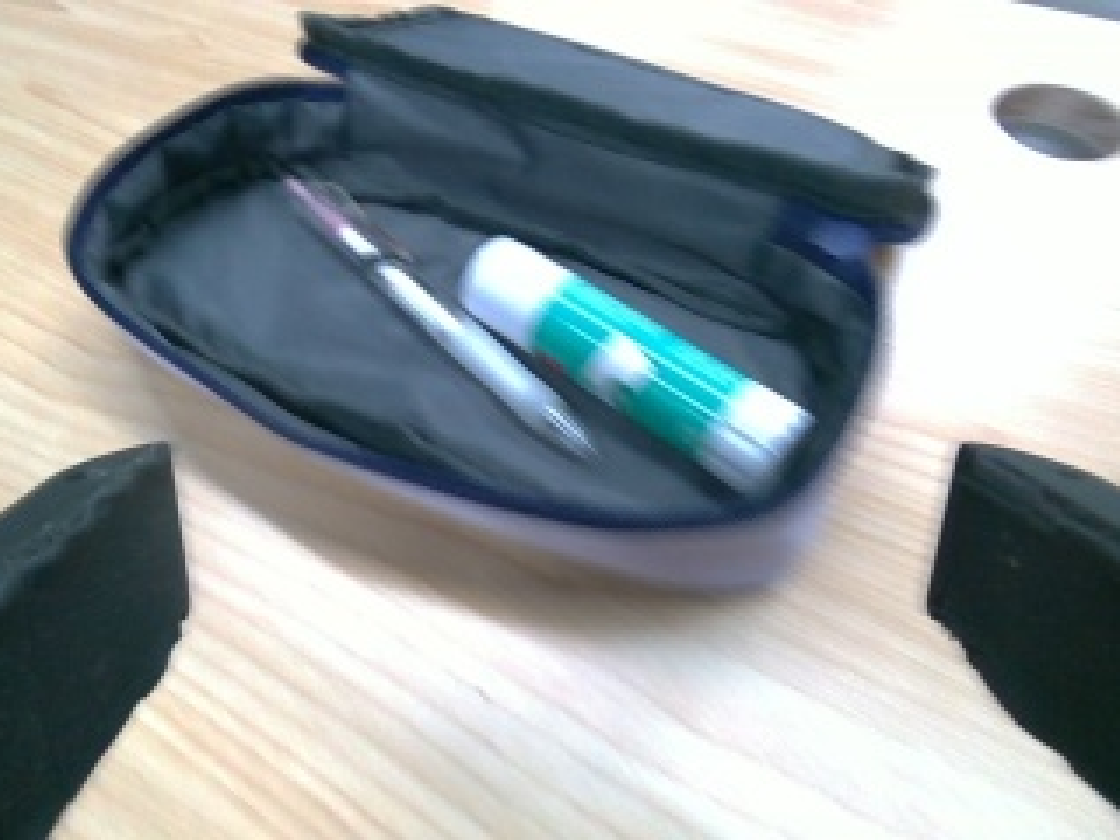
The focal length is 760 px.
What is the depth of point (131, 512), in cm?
7.4
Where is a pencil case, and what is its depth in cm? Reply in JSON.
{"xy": [698, 194], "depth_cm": 21.8}
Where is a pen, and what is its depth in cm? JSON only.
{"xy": [460, 337], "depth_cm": 21.6}
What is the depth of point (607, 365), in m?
0.196
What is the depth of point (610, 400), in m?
0.200
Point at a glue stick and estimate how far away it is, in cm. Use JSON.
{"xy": [722, 418], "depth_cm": 18.2}
